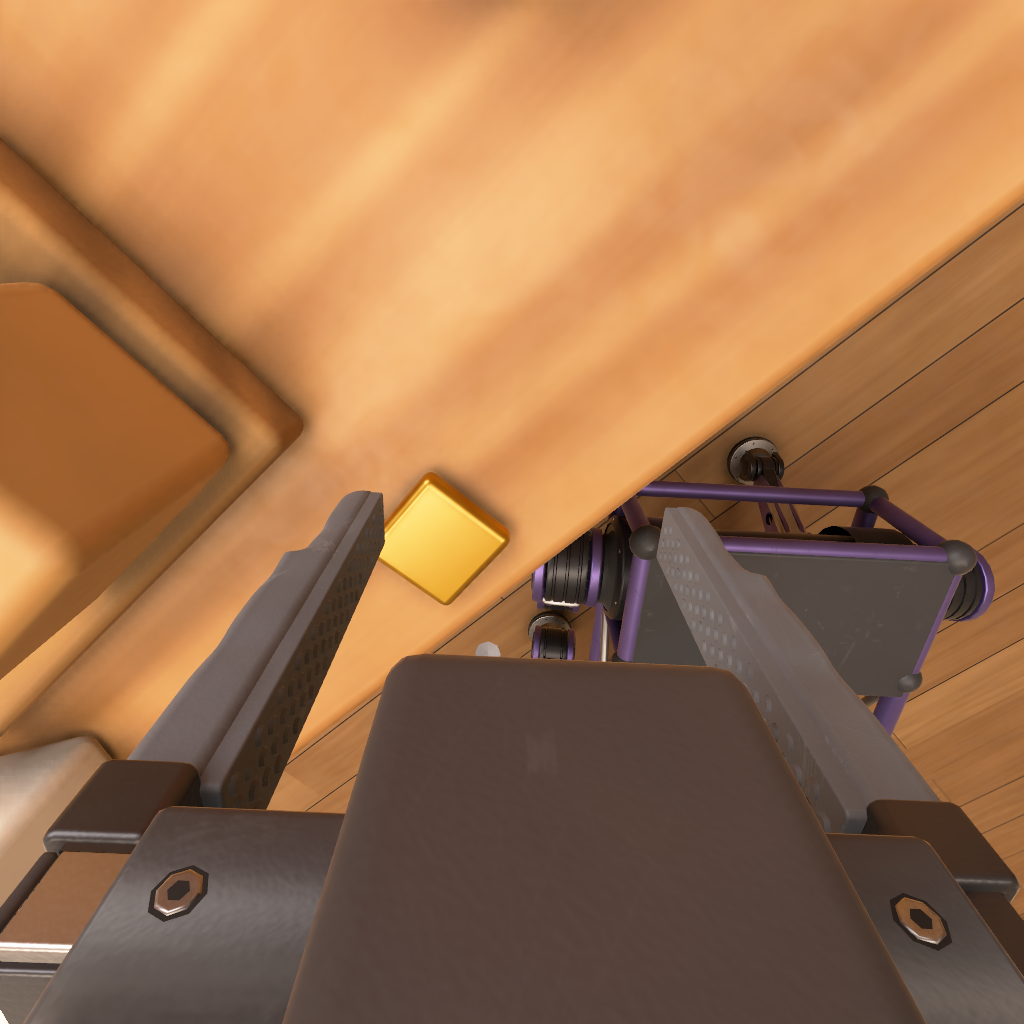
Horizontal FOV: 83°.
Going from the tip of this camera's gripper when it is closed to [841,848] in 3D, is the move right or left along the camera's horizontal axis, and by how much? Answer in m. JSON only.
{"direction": "right", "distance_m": 0.031}

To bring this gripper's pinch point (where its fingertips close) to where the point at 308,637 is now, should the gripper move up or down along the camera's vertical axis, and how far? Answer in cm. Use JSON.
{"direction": "down", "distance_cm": 1.9}

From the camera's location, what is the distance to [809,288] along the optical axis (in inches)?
8.57

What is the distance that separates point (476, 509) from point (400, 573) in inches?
1.81

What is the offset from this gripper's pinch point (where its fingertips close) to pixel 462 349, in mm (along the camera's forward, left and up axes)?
(59, 23, 69)

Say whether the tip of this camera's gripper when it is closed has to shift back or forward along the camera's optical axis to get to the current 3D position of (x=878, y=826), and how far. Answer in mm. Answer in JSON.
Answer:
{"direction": "back", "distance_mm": 96}

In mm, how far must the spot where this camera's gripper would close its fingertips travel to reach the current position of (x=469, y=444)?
85

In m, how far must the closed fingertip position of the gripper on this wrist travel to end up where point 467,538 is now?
0.08

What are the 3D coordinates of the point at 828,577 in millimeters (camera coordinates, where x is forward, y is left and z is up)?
(557, -308, -64)

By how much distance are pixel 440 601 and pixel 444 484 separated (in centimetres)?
5.7

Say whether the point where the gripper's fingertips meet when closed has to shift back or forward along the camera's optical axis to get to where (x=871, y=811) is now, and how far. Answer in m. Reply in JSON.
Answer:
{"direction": "back", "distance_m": 0.094}

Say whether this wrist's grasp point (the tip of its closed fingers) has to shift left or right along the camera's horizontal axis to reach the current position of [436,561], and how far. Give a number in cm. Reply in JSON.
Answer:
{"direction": "left", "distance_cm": 3.7}

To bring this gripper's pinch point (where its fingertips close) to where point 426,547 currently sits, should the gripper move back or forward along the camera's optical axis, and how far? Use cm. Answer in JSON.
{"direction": "forward", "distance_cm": 8.3}

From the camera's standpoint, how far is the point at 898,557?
0.55 metres

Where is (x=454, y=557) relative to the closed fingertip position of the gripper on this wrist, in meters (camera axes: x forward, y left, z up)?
(0.085, 0.029, -0.016)

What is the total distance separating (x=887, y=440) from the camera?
3.523 ft

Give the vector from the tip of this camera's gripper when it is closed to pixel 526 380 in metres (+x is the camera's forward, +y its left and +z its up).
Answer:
(0.064, -0.003, 0.057)

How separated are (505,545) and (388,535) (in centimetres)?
5.1

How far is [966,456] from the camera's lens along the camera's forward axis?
108.7cm

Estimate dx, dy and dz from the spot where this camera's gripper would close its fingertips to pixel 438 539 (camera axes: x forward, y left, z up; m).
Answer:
(0.081, 0.035, -0.008)
